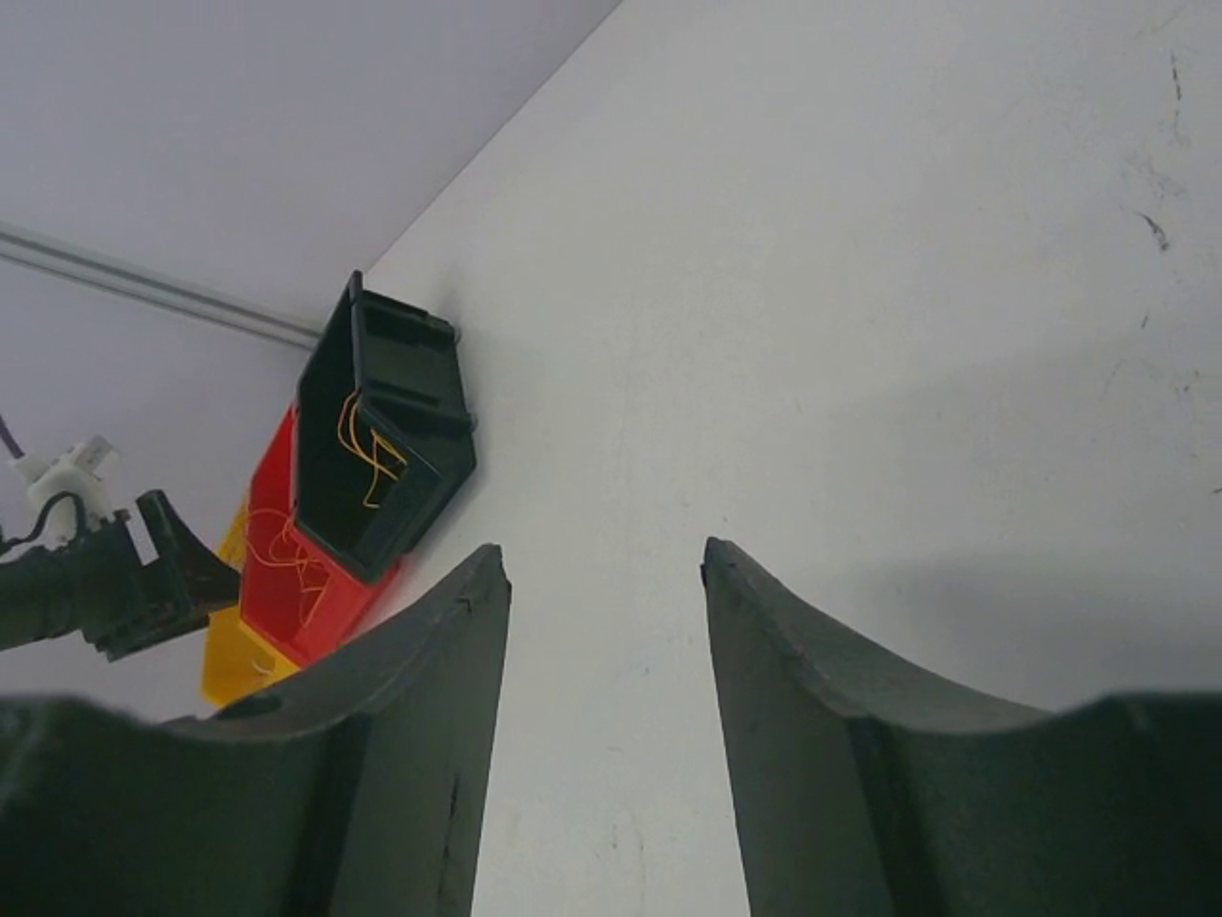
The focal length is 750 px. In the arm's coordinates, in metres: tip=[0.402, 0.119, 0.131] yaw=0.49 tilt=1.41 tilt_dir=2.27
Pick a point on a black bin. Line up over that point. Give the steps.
Black bin: pixel (430, 413)
Going straight down, the gripper lands at: (933, 631)
Gap right in the image ≈ -0.283 m
Gap up in the image ≈ 0.181 m
Image right, in the arm's axes = (cos(yaw), sin(yaw)) = (cos(0.49), sin(0.49)) = (0.882, 0.471)
Image up, in the arm's axes = (-sin(yaw), cos(yaw)) = (-0.471, 0.882)
Move = gap right × image right + gap up × image up = -0.283 × (0.882, 0.471) + 0.181 × (-0.471, 0.882) = (-0.335, 0.026) m
Target = tip + move = (0.402, 0.119) + (-0.335, 0.026) = (0.067, 0.145) m
Length of the move = √((-0.335)² + 0.026²) = 0.336 m
Lined up before the move (within 0.02 m)? 0.336 ≥ 0.02, so no
